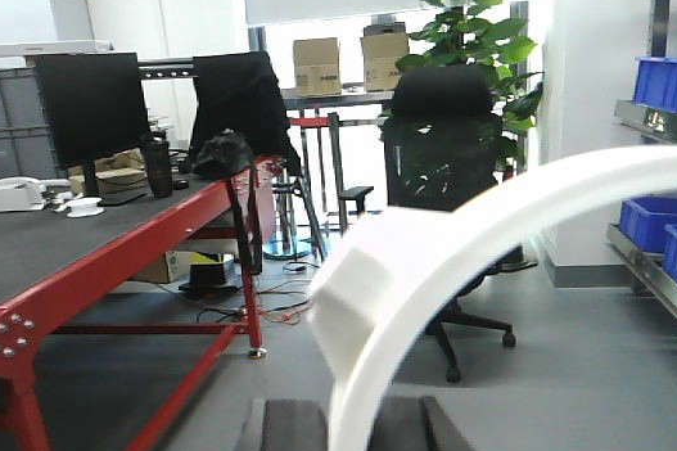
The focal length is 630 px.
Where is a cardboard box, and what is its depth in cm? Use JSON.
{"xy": [319, 54], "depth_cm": 337.7}
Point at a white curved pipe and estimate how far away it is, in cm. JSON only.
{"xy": [398, 264], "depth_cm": 9.2}
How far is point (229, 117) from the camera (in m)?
2.624
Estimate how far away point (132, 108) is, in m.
2.132
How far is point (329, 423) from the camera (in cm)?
9.4
